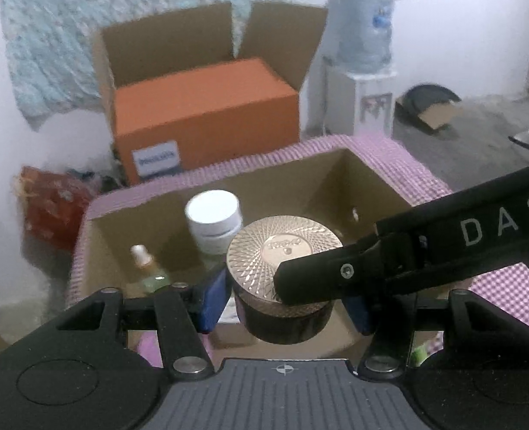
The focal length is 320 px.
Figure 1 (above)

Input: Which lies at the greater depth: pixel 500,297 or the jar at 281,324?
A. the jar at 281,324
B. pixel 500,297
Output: B
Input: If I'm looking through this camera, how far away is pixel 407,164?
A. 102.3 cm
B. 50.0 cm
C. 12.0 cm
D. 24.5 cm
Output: B
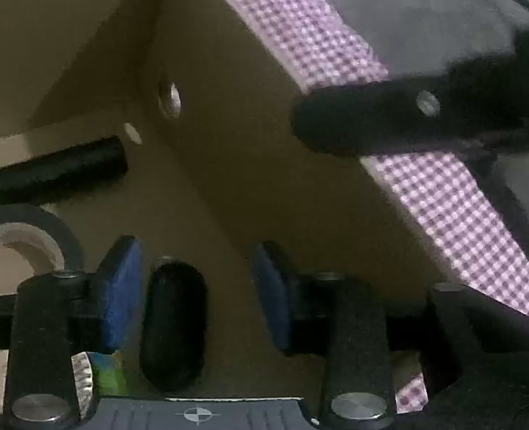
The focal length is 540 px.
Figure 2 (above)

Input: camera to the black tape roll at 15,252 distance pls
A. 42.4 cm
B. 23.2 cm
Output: B
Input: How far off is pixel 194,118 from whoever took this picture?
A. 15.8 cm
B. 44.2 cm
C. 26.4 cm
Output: C
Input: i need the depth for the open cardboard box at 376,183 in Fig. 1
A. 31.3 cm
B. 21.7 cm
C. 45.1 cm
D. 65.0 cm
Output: A
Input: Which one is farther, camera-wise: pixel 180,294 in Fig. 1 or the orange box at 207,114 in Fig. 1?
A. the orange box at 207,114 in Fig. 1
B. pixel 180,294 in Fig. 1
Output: A
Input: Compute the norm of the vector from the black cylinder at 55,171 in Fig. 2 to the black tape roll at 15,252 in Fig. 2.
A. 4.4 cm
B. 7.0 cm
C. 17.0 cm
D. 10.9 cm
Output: A
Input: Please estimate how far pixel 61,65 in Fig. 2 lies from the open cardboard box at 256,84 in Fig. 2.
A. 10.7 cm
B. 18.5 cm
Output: A
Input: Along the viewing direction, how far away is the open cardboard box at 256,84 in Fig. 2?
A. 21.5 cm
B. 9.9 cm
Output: A
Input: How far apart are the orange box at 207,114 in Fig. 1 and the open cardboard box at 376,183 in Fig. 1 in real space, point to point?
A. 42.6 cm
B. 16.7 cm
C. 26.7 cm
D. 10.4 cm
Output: A
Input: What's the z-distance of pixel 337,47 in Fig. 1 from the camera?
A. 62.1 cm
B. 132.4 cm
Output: B
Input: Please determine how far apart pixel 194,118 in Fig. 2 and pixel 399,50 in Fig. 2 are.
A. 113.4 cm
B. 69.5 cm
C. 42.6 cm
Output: A
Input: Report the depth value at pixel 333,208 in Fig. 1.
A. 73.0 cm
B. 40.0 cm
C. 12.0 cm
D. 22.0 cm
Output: B
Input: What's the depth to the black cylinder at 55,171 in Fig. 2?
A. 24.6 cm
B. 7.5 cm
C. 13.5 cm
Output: A
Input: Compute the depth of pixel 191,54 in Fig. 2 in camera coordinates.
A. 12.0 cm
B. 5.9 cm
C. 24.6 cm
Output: C
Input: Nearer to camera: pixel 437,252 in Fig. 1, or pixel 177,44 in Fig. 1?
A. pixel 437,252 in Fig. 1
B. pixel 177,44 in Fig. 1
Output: A
